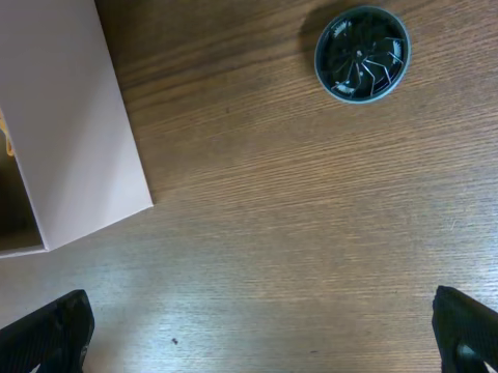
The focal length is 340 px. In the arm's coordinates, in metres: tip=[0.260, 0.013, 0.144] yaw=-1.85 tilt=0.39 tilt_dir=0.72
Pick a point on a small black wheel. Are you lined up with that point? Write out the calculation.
Small black wheel: at (363, 47)
Where the gripper would land: (327, 190)
Offset right in the image ≈ 0.019 m
Offset up in the image ≈ 0.090 m
Image right, in the arm's axes = (cos(yaw), sin(yaw)) = (cos(-1.85), sin(-1.85)) = (-0.276, -0.961)
Image up, in the arm's axes = (-sin(yaw), cos(yaw)) = (0.961, -0.276)
Move = offset right * image right + offset up * image up = 0.019 * (-0.276, -0.961) + 0.090 * (0.961, -0.276) = (0.081, -0.043) m
New position = tip + move = (0.260, 0.013) + (0.081, -0.043) = (0.341, -0.030) m
Length of the move = sqrt(0.081^2 + (-0.043)^2) = 0.092 m
Lined up (within 0.02 m)? 0.092 >= 0.02, so no
